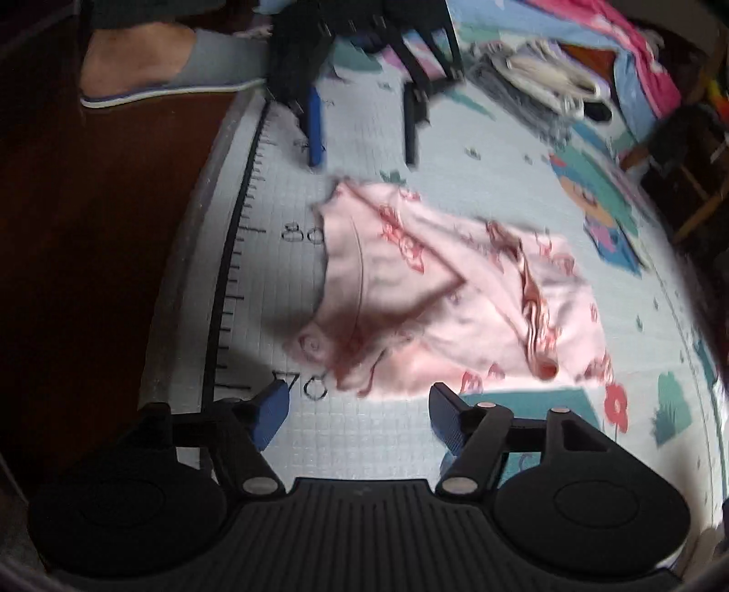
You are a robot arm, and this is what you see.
[request] Depth reading at the point at (x=190, y=253) (cm)? Digits only.
[reply] 18.7
[request] Pick the farther one: the point at (x=621, y=323) or the point at (x=240, y=128).
[reply] point at (x=621, y=323)
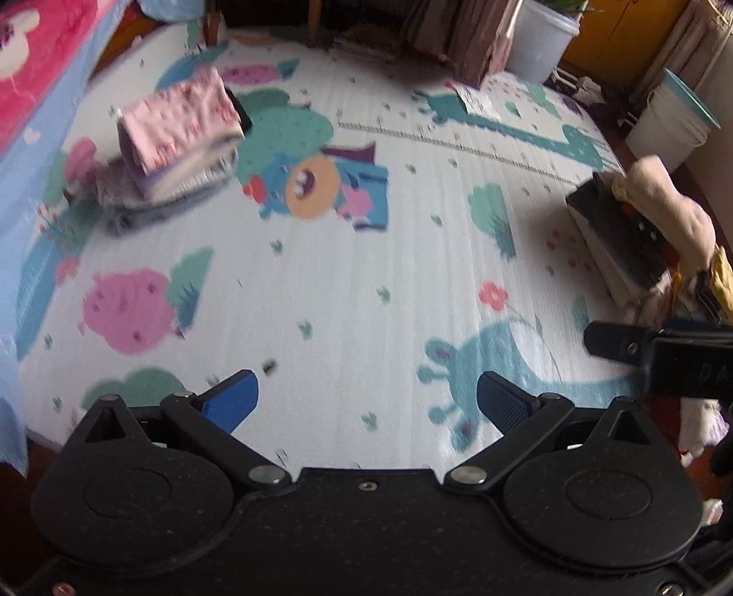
[request] Depth reading at the point at (x=569, y=100) (cm)? Digits only.
[reply] 110.4
[request] Pick the farther one: the point at (x=473, y=289) or the point at (x=358, y=61).
[reply] point at (x=358, y=61)
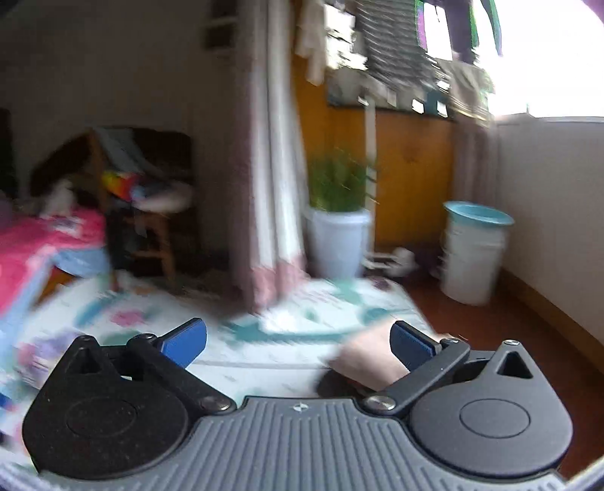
[request] Depth reading at the point at (x=185, y=172) (cm)? Digits only.
[reply] 154.8
[request] Pick the farther one: the point at (x=464, y=440) or the point at (x=394, y=23).
[reply] point at (x=394, y=23)
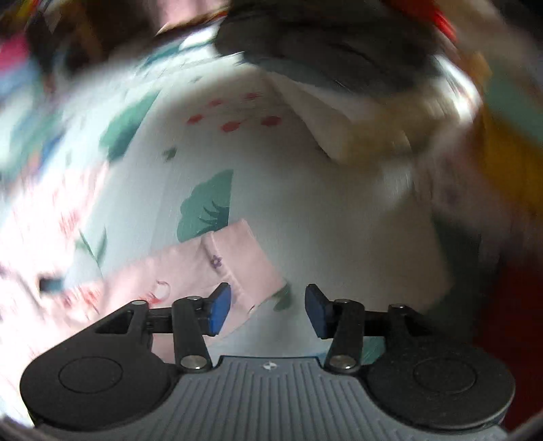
[request] Depth reading at the point at (x=310, y=129) (cm)? Digits only.
[reply] 27.9
[request] Pick the farther one: the point at (x=335, y=355) or the point at (x=139, y=146).
[reply] point at (x=139, y=146)
